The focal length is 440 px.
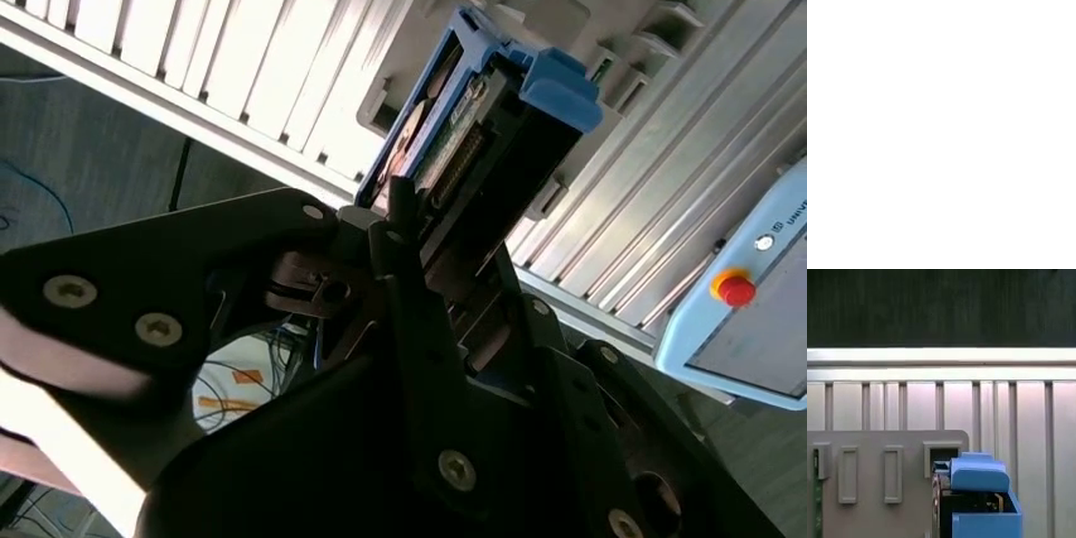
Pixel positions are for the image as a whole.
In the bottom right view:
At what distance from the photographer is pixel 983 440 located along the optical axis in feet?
1.570

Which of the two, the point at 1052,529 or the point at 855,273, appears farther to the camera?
the point at 855,273

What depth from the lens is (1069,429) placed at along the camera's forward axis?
0.483 metres

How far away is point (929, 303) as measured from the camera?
134.0cm

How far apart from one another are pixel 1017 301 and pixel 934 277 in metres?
0.260

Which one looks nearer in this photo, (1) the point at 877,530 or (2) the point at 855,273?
(1) the point at 877,530

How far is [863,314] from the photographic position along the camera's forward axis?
1.330 metres

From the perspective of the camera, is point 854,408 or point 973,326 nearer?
point 854,408

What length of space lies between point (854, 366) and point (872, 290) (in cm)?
91.3

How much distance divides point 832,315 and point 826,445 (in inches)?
37.39

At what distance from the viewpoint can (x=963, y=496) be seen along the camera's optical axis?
0.130 meters

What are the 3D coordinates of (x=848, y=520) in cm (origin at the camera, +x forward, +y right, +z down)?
(45.6, -9.7, 12.3)

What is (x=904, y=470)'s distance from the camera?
0.461 metres

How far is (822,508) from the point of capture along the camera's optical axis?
1.489 ft

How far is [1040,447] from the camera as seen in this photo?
48.0 cm

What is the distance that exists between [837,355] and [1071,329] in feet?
3.347

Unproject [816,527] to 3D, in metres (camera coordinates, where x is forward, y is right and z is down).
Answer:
(0.445, -0.128, 0.127)

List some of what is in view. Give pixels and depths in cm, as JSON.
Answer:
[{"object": "grey fixture plate", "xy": [869, 533], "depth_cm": 45.5}]
